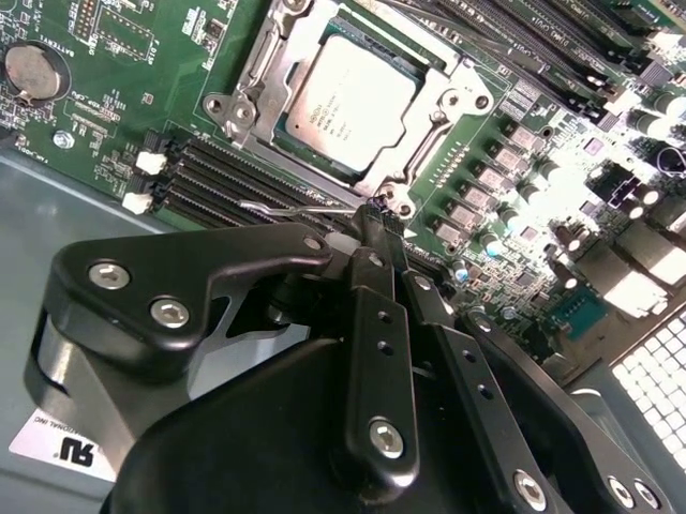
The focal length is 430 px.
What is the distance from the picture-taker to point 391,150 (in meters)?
0.18

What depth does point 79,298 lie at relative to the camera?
66 mm

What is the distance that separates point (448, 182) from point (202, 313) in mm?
143

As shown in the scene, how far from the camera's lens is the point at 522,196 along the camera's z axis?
0.624 feet

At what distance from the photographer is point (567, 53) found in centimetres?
16.0

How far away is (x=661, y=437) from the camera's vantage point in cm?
16.5

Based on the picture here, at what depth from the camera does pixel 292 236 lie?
111 millimetres

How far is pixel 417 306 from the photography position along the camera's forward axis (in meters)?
0.11

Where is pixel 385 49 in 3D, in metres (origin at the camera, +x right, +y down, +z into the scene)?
(0.017, -0.078, 0.160)

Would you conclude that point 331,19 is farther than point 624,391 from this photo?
No

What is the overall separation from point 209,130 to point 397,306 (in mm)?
124

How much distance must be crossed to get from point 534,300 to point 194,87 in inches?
7.55

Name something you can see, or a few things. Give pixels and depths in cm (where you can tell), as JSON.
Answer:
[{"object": "thin wire locking lever", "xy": [291, 211]}, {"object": "silver cpu cover", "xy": [263, 80], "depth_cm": 16.3}]

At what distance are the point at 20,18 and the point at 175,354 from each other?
16.9 cm

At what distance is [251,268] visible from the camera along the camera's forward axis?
0.09 metres

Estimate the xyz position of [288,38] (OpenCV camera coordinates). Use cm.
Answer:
(-1.9, -8.0, 15.5)

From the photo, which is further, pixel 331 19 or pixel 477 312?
pixel 331 19
